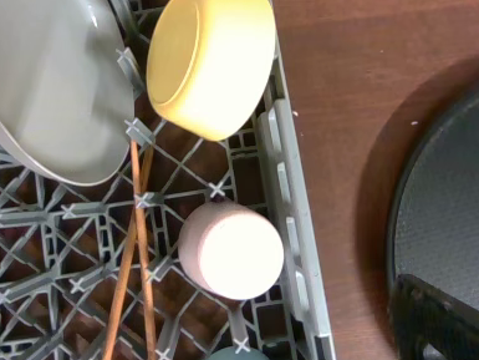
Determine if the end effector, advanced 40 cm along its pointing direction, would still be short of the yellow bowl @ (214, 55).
No.
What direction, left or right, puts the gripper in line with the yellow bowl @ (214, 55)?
Right.
